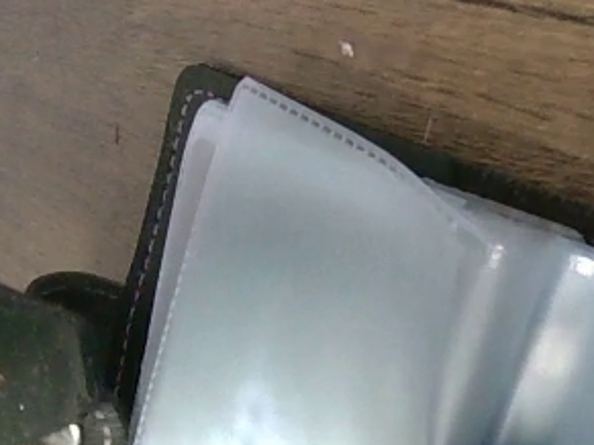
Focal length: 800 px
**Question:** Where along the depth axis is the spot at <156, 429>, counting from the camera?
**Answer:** 13.0 centimeters.

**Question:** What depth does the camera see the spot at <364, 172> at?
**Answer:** 9.9 centimeters.

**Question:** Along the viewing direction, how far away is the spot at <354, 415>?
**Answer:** 9.9 centimeters.

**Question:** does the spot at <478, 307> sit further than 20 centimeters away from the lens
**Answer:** Nope.

